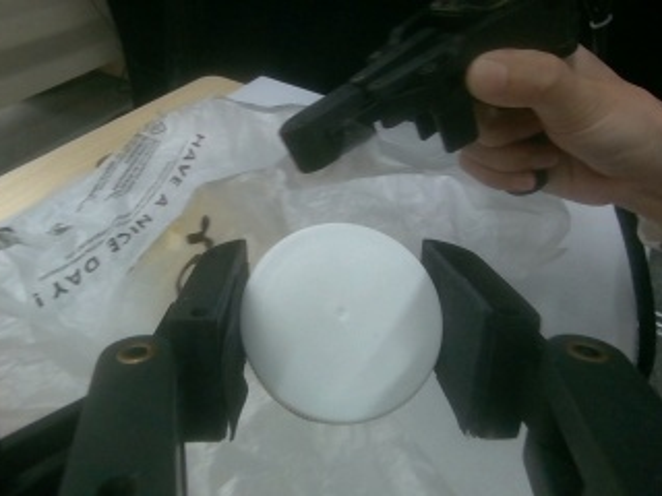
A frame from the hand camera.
Is distance camera to the spot at pixel column 94, row 54 smaller than 390 cm? (yes/no) yes
Is distance camera to the spot at pixel column 392, row 319 smaller than 3 cm? (yes/no) no
Is distance camera to the spot at pixel column 89, row 81 smaller than 100 cm? (yes/no) no
Is distance camera to the spot at pixel column 658, row 350 smaller than 80 cm? (yes/no) no
Is distance camera to the spot at pixel column 220, row 234 smaller than 10 cm? (yes/no) no
Is distance camera to the spot at pixel column 561, row 282 smaller than 76 cm? (yes/no) yes
Report the depth value at the spot at pixel column 147, row 42. 148 cm
